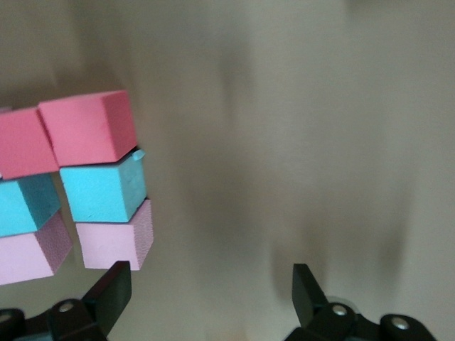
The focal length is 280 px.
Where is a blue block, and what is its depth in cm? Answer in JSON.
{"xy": [106, 192], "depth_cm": 26.9}
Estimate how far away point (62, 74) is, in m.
0.287
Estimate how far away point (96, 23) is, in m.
0.268
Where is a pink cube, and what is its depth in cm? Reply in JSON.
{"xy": [90, 127], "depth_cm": 24.7}
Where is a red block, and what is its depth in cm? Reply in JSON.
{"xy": [25, 149], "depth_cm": 25.7}
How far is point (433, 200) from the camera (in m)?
0.321
